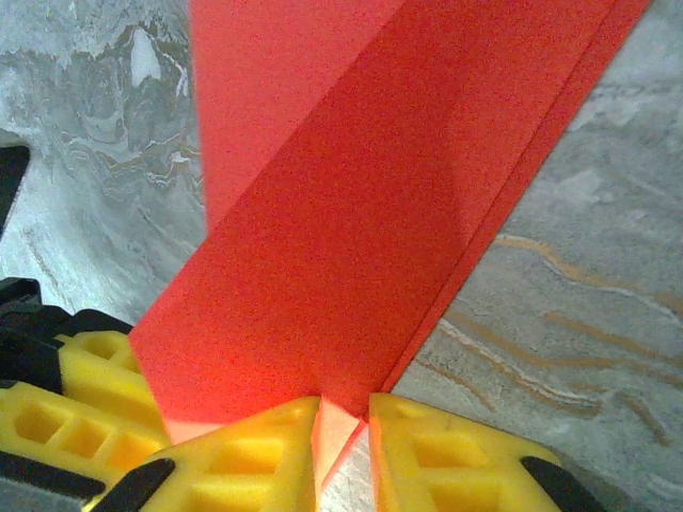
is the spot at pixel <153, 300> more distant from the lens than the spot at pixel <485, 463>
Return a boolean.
true
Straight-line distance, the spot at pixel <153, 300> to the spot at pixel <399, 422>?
12.7 centimeters
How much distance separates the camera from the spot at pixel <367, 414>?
9.5 centimeters
